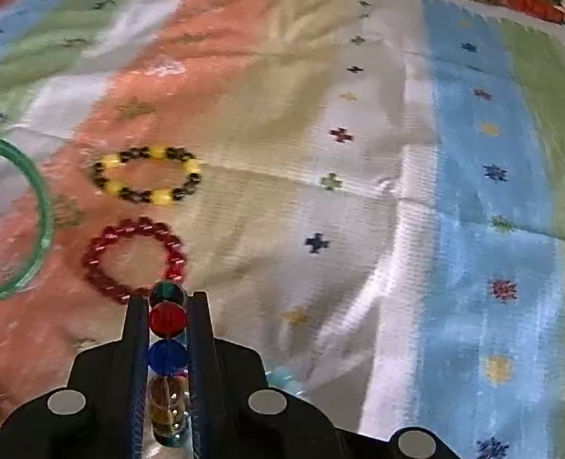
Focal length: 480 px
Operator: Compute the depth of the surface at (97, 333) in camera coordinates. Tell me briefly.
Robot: The surface at (97, 333) sits about 27.8 centimetres away.
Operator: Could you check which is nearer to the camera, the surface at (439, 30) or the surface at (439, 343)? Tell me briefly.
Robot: It's the surface at (439, 343).
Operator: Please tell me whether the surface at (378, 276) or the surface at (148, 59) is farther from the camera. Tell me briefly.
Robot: The surface at (148, 59) is more distant.
